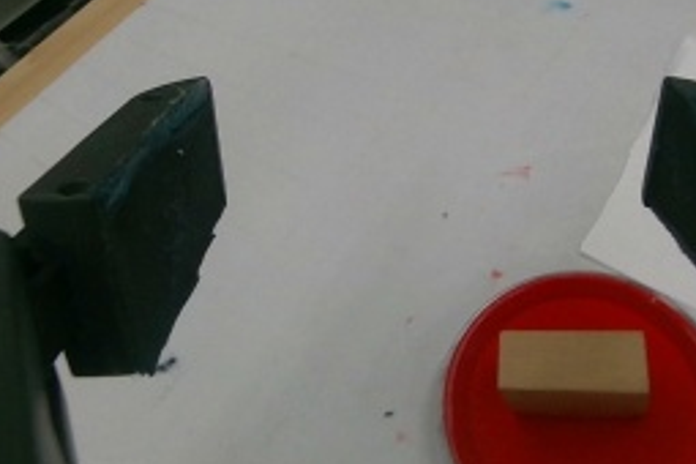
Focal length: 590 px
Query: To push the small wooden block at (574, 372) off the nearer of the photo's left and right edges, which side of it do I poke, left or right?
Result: Left
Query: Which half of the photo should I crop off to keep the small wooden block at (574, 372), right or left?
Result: Left
